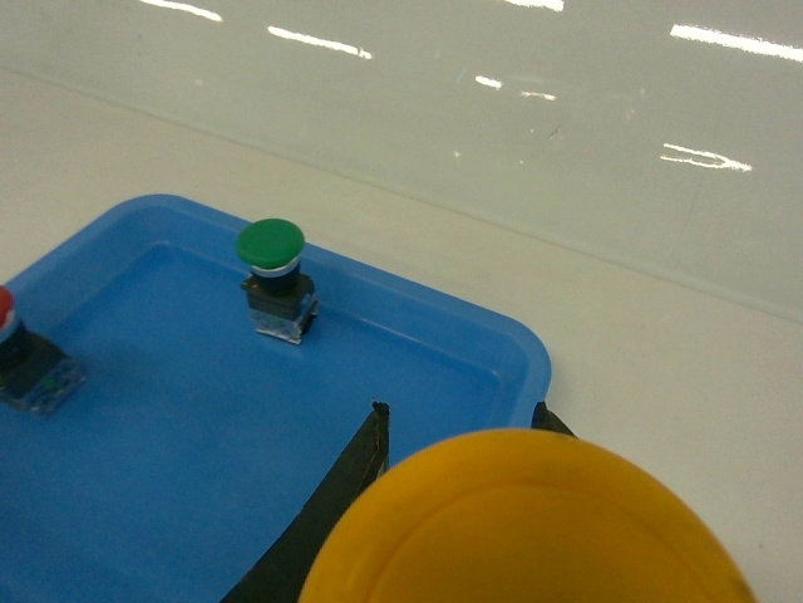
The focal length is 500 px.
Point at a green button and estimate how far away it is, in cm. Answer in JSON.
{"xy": [269, 244], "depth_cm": 27.6}
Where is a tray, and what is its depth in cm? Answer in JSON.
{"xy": [205, 426], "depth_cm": 28.4}
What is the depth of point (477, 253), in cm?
40.1
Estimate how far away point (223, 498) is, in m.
0.259
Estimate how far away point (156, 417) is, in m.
0.286
